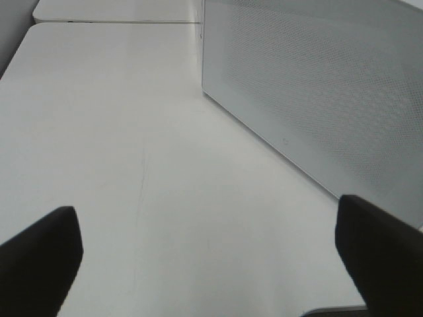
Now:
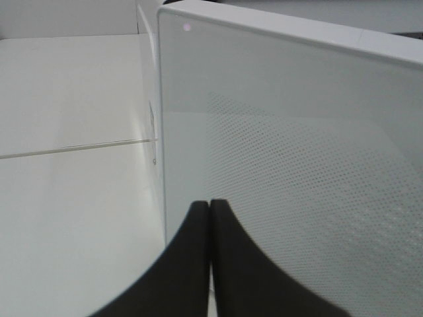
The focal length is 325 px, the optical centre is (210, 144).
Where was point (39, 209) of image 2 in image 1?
[125, 57]
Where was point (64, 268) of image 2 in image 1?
[141, 90]
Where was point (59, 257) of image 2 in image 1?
[138, 84]
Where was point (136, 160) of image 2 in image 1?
[189, 35]
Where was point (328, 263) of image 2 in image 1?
[281, 80]
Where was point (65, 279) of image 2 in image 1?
[142, 95]
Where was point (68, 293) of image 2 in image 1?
[143, 101]
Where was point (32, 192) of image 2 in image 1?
[120, 47]
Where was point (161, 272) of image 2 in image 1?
on the gripper
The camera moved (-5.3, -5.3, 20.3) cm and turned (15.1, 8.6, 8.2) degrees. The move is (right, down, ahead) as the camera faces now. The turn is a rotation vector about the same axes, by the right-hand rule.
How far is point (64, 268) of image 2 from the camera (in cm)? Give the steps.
In image 1: (141, 90)
Lens distortion: small
Without the rotation = (141, 90) rotated by (-15.1, -8.6, -8.2) degrees = (87, 190)
Shift in y = 190 - 268 = -78 px
Pixels from centre = 190 - 144 = 46 px
Depth = (focal length · move down - pixels from centre · move ahead) / shift = (325 · (-5.3) - 46 · 20.3) / (-78) = (-1722.5 - 933.8) / (-78) = -2656.3 / (-78) = 34.1 cm
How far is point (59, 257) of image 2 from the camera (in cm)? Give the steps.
In image 1: (138, 84)
Lens distortion: small
Without the rotation = (138, 84) rotated by (-15.1, -8.6, -8.2) degrees = (84, 184)
Shift in y = 184 - 257 = -73 px
Pixels from centre = 184 - 144 = 40 px
Depth = (focal length · move down - pixels from centre · move ahead) / shift = (325 · (-5.3) - 40 · 20.3) / (-73) = (-1722.5 - 812) / (-73) = -2534.5 / (-73) = 34.7 cm
